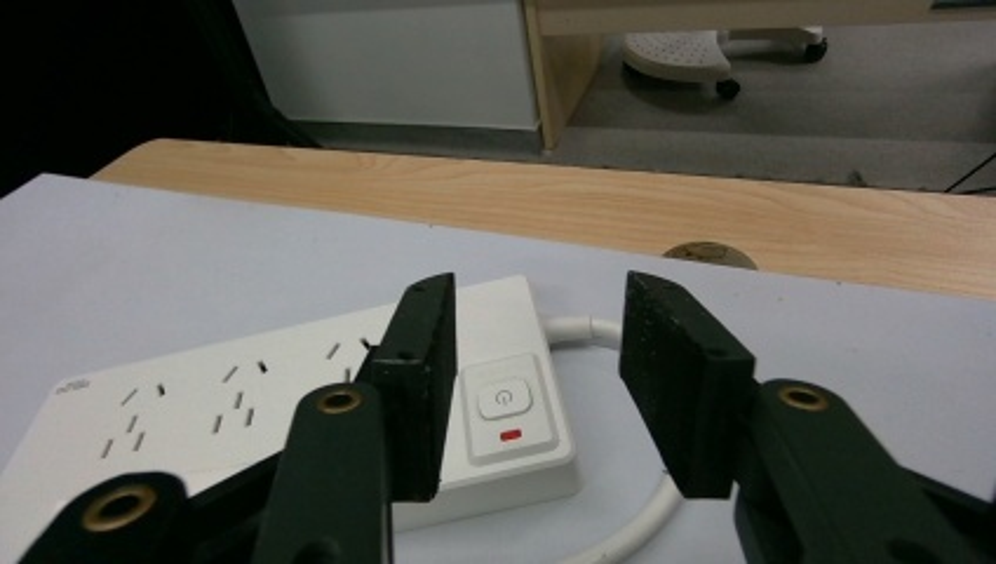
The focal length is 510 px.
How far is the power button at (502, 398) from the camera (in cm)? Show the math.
Actual size ≈ 1.8 cm
Endpoints: (478, 405), (530, 392)
Size in pixels = √((530 - 478)² + (405 - 392)²) = 54 px
Depth = focal length · actual size / size in pixels = 510 · 1.8 / 54 = 17.0 cm
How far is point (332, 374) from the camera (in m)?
0.197
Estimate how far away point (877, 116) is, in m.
1.344
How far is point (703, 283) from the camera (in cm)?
22.9
